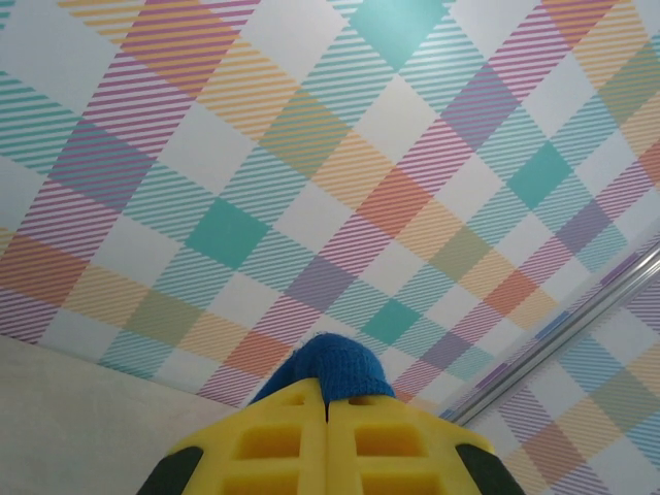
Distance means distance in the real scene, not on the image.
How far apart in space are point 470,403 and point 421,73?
30.28 inches

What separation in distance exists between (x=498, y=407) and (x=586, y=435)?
0.18 metres

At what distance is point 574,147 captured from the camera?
0.63 metres

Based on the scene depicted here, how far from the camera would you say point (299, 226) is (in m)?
0.59

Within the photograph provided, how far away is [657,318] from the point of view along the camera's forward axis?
2.539ft

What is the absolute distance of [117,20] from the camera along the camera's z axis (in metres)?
0.40

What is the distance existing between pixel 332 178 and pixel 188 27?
0.811 feet

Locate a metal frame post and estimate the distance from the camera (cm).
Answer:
[562, 335], 87.0 cm

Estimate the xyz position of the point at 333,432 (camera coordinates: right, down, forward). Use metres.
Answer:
(0.002, 0.030, 0.067)

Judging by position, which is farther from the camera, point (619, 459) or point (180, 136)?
point (619, 459)

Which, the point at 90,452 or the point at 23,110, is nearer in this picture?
the point at 23,110

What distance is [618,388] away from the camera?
77.7 cm

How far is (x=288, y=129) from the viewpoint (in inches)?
19.92

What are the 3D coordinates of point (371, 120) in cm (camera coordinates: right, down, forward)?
(6.2, -16.7, 52.5)

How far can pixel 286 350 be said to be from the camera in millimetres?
715

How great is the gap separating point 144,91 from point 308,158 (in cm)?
20.7

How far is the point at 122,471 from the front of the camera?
1.728 feet

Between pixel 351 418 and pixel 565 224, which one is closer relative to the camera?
pixel 351 418
